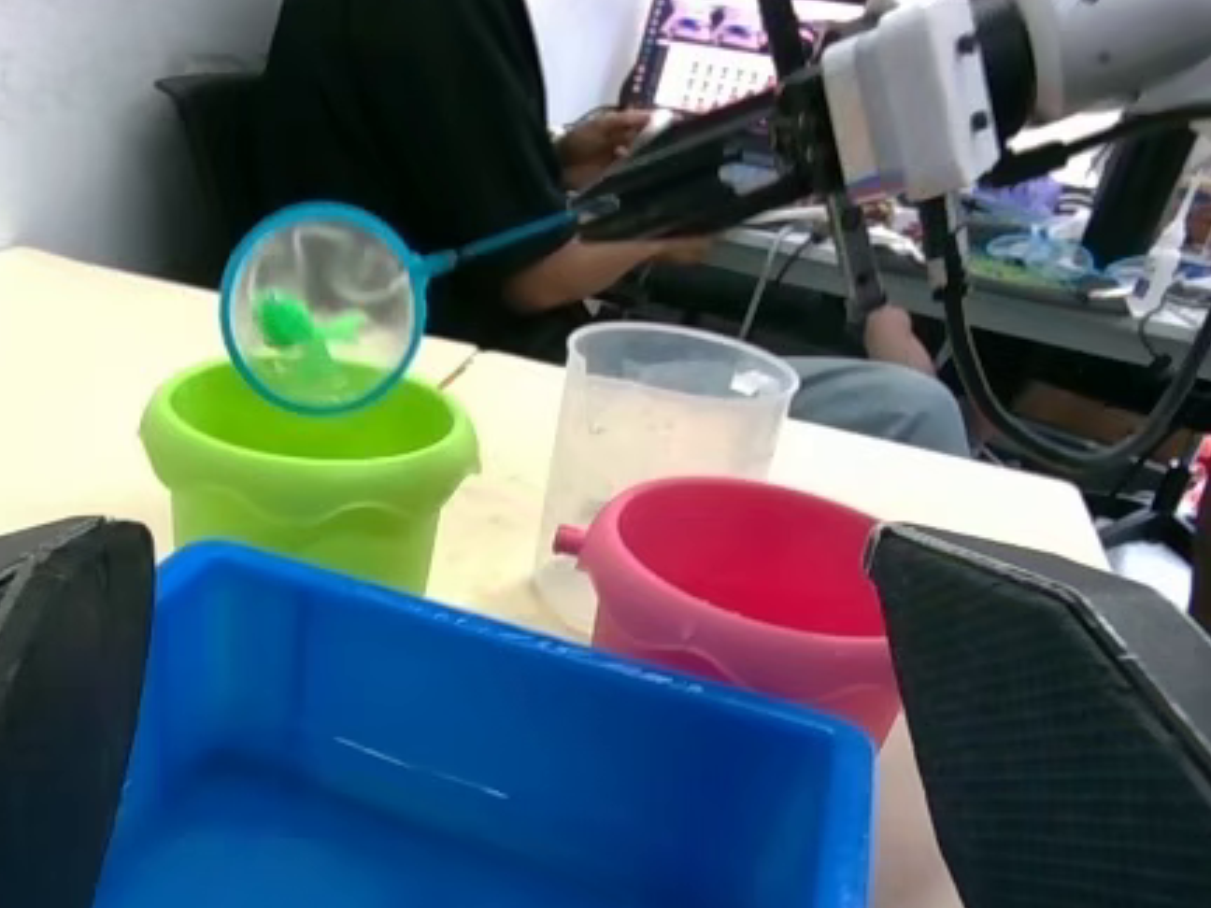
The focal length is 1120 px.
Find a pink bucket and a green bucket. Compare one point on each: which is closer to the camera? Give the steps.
Pink bucket: pixel (724, 578), depth ≈ 40.0 cm
Green bucket: pixel (346, 489), depth ≈ 35.9 cm
Depths: 35.9 < 40.0
Answer: green bucket
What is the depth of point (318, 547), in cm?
36.7
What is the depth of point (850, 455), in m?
0.714
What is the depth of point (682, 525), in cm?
38.7
